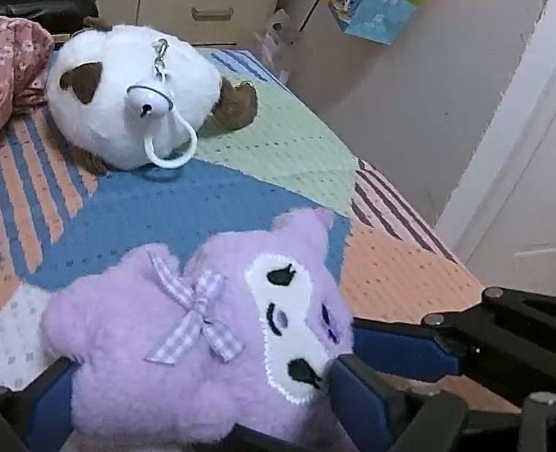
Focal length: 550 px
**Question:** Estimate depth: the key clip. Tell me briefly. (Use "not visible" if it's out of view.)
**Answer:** 0.223 metres from the camera.

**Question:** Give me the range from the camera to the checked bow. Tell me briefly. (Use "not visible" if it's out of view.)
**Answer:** I'd say 0.136 metres.

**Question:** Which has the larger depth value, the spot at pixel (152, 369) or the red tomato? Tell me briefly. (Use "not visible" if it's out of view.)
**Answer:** not visible

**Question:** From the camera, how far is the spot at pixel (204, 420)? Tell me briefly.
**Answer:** Somewhere near 0.133 metres.

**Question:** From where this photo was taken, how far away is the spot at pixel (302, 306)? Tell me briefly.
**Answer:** About 0.162 metres.

